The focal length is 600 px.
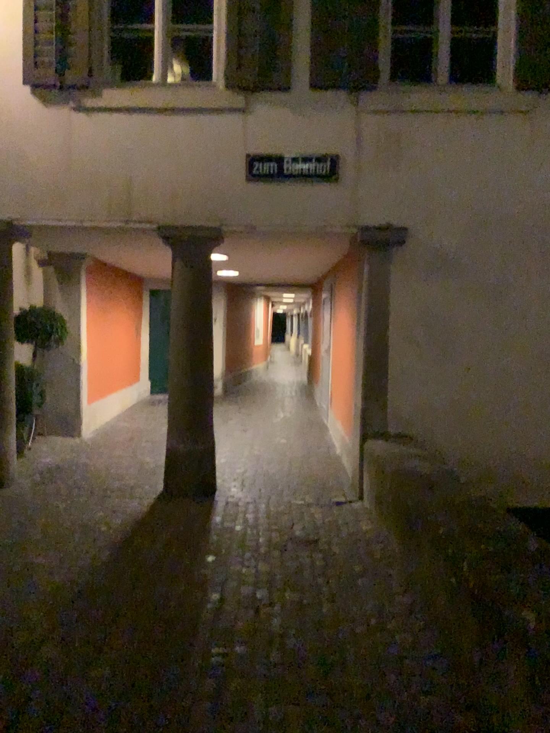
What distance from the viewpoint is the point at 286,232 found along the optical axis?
499 cm

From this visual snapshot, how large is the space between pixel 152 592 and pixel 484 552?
1.82 m

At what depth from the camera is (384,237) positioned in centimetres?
491

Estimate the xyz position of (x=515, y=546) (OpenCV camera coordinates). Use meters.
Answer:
(1.02, 0.80, 2.56)

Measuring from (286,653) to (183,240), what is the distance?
10.7 feet

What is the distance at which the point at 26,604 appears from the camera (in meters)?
3.15

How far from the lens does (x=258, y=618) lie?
313 centimetres

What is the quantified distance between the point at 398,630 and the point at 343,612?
308 mm

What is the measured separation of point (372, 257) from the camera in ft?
16.1

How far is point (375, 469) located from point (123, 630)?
234cm

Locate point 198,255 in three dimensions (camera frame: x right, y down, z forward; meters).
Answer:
(-0.62, -0.85, 4.96)

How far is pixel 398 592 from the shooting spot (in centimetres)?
342

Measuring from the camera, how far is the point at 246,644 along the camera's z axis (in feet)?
9.45

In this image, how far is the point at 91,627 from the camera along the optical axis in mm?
2990

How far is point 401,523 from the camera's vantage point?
11.5 feet

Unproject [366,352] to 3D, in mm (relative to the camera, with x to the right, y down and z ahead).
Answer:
(764, -52, 4977)

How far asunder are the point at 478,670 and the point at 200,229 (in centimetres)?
368
